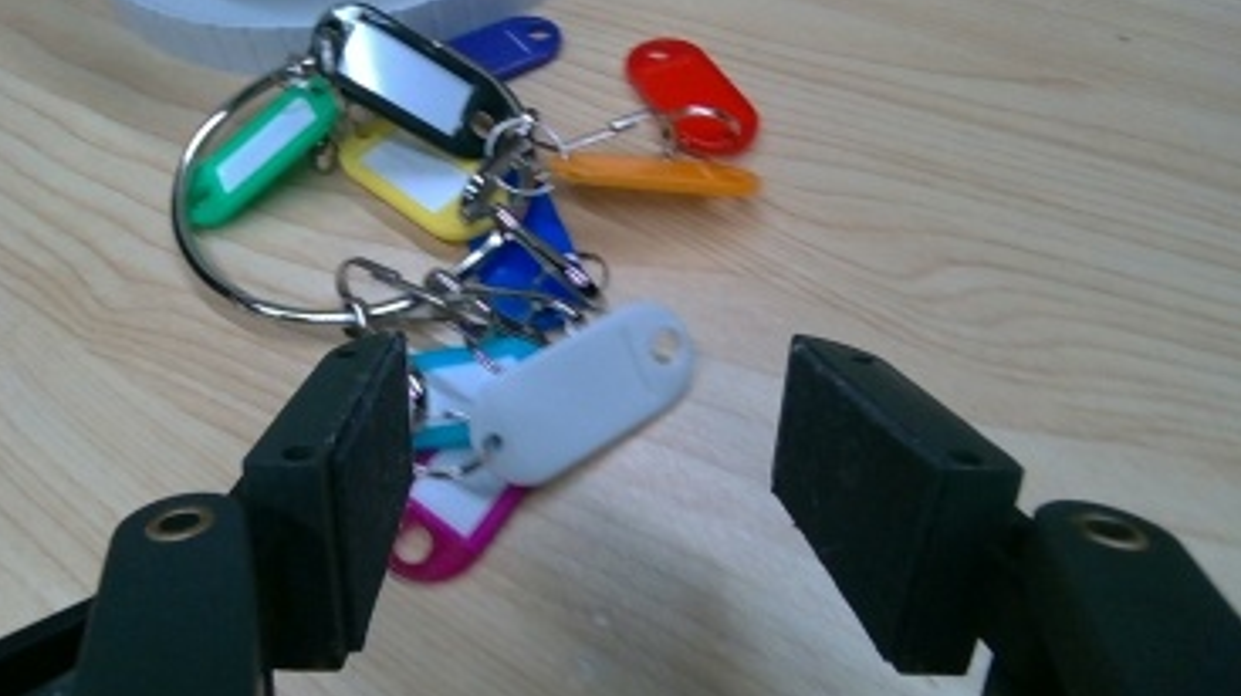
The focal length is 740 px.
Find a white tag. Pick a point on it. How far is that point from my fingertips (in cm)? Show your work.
Where the fingertips would meet: pixel (594, 407), depth ≈ 11.2 cm
White tag: pixel (600, 383), depth ≈ 13.8 cm
Ahead = object depth - fingertip depth = 13.8 - 11.2 = 2.6 cm
Right of the fingertips ≈ 0.3 cm
Down from the fingertips ≈ -0.3 cm
Total distance = √(ahead² + right² + down²) = √(2.6² + 0.3² + (-0.3)²) = 2.6 cm
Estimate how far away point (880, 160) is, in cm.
17.5
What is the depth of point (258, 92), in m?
0.201
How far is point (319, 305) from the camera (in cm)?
16.5
